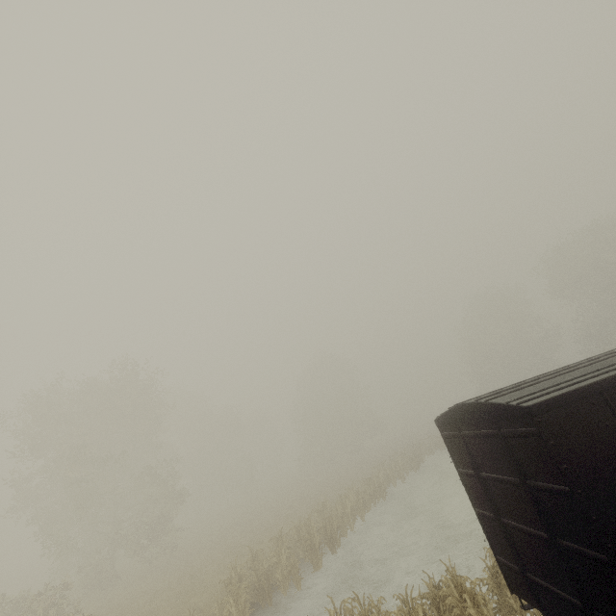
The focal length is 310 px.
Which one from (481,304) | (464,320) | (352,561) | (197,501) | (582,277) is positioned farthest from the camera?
(464,320)

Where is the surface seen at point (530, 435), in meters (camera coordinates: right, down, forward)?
(3.55, 2.03, 4.90)

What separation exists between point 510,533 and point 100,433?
105 feet

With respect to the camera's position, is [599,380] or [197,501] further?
[197,501]

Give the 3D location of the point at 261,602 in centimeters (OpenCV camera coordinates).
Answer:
(-205, 1289, 1350)

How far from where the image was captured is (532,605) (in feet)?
19.9

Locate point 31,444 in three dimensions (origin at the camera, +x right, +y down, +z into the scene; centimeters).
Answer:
(-2189, 1077, 2436)

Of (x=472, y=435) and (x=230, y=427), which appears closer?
(x=472, y=435)

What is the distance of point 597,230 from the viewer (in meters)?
34.5

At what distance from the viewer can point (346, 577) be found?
14.1 m

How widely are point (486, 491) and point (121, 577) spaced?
3165cm

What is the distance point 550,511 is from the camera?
498cm

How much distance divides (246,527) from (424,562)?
18609 mm

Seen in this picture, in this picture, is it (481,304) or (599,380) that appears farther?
(481,304)

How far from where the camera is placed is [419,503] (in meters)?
20.8

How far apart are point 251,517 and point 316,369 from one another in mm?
28506

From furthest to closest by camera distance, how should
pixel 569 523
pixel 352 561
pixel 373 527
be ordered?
1. pixel 373 527
2. pixel 352 561
3. pixel 569 523

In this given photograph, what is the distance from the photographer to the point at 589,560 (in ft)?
14.7

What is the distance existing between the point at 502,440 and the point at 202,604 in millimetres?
17585

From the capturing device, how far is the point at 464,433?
675 cm
